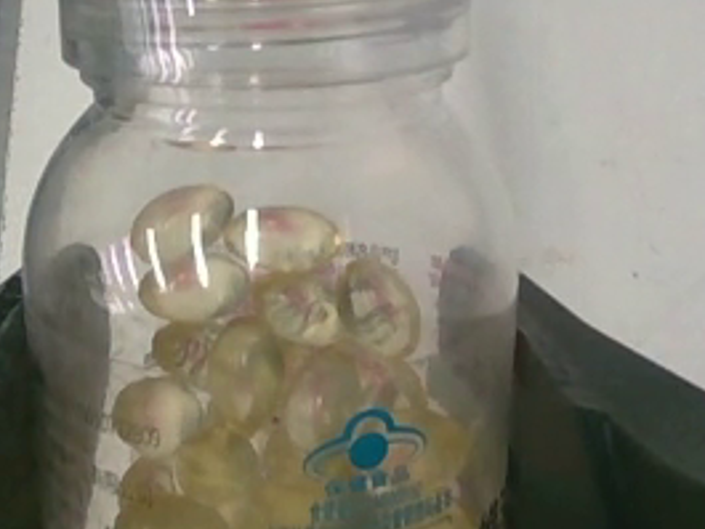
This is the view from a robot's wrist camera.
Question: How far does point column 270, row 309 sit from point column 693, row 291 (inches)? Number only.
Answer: 11.7

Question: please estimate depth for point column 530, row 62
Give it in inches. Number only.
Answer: 15.6

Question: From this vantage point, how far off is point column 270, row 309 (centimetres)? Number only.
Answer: 9.0

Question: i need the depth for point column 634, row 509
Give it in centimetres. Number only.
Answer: 7.7

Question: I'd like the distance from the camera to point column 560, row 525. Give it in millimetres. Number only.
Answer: 97

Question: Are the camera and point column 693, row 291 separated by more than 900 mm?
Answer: no

